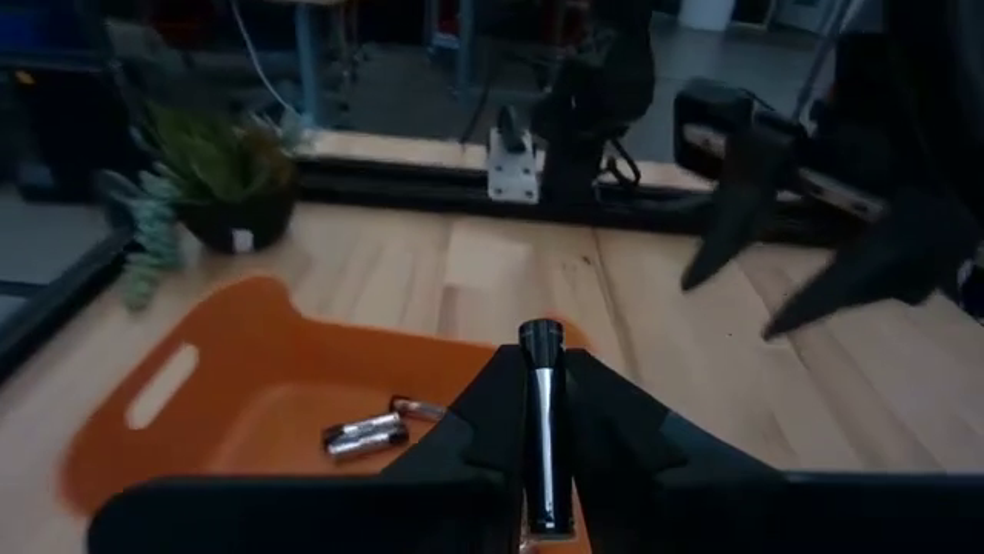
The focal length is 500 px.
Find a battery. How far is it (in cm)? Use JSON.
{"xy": [346, 448], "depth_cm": 26.9}
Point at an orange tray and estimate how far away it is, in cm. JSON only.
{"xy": [220, 414], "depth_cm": 26.6}
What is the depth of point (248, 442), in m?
0.273
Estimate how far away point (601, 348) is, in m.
0.365
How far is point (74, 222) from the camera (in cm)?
187.5
